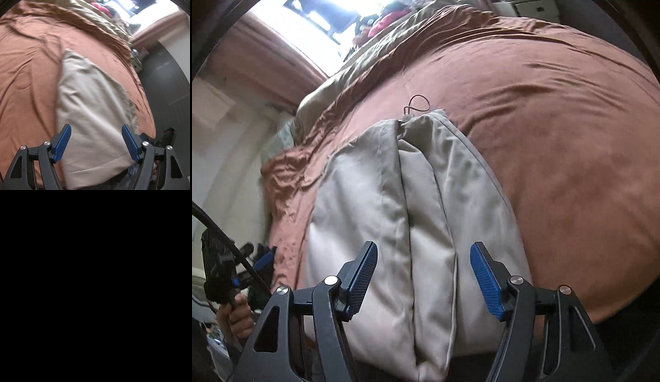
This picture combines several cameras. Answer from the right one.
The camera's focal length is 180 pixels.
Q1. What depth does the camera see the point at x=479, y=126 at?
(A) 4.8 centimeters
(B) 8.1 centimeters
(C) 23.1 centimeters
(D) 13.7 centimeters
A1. C

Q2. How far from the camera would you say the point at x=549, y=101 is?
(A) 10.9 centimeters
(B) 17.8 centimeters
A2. B

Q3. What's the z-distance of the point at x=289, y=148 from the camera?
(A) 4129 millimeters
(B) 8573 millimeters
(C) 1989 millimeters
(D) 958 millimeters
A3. D

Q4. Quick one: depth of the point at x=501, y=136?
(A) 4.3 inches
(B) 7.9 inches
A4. B

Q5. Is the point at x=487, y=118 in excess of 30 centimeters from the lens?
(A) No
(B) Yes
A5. A

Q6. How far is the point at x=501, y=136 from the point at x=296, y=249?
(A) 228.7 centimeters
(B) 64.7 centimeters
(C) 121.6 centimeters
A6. B

